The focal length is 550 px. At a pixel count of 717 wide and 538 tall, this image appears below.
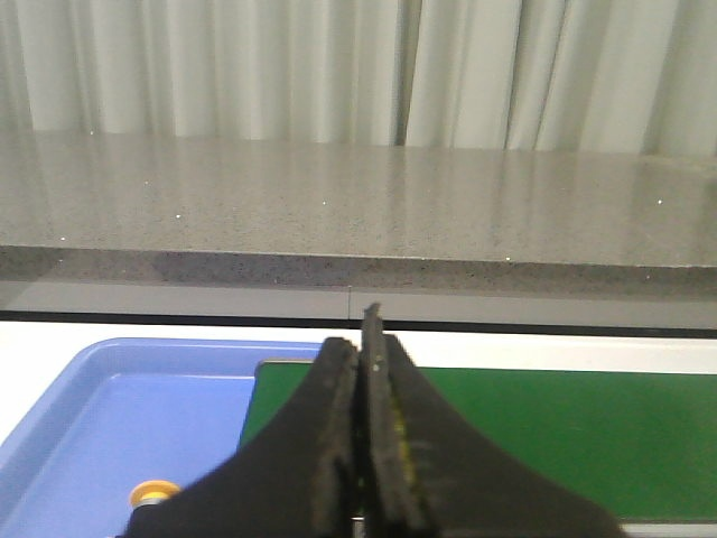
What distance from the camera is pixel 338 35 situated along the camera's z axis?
1080 mm

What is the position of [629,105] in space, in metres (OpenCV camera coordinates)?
(0.562, -0.288, 1.155)

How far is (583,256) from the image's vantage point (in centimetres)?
63.1

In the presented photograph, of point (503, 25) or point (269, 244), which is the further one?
point (503, 25)

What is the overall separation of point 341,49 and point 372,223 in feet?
1.707

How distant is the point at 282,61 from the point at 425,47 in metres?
0.285

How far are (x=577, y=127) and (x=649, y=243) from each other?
56.9 centimetres

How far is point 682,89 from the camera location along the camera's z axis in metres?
1.144

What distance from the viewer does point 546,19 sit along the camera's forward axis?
1.078 meters

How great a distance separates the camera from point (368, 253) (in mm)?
623

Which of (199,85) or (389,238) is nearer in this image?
(389,238)

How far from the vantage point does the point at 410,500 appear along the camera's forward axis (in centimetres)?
6.5

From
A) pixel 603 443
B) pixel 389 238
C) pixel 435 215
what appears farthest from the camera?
pixel 435 215

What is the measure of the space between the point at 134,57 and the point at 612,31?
0.944 metres

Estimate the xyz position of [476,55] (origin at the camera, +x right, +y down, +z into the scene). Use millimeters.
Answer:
(234, -376, 1101)

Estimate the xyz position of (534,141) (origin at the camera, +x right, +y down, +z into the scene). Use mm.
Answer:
(374, -218, 1177)

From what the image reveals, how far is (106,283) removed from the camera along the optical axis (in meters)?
0.623

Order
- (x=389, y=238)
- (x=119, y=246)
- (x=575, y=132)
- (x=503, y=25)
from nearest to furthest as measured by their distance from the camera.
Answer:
(x=119, y=246)
(x=389, y=238)
(x=503, y=25)
(x=575, y=132)

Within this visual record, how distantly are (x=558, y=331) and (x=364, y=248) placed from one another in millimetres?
254

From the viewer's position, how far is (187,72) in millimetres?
1110

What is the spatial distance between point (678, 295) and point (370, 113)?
0.708 metres

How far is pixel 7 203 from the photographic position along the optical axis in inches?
28.61
